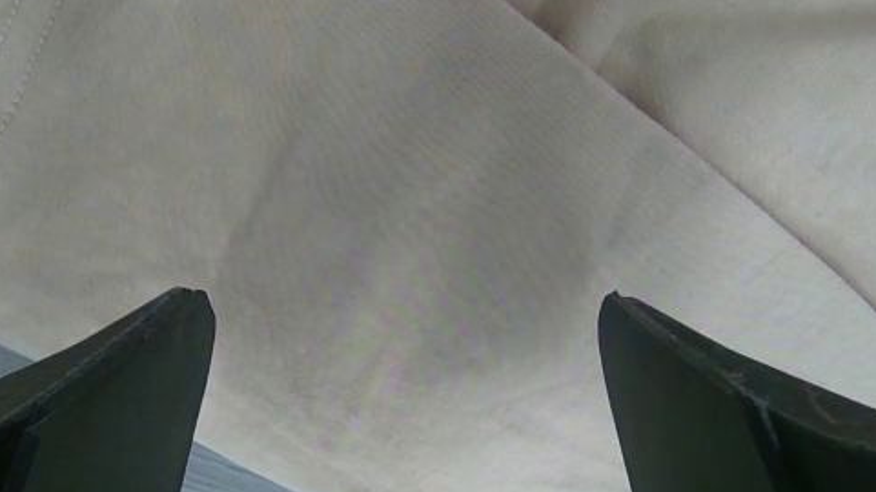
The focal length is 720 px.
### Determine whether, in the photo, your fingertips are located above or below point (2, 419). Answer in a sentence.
In the photo, the fingertips are above point (2, 419).

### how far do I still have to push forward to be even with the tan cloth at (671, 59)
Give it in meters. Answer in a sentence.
The approach-axis offset between the TCP and the tan cloth at (671, 59) is 0.046 meters.

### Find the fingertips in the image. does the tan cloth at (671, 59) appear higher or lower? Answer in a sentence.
The tan cloth at (671, 59) is higher in the image.

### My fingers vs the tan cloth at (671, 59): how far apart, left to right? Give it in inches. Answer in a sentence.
Centering the tool tip on the tan cloth at (671, 59) calls for a sideways translation of 2.3 inches right.

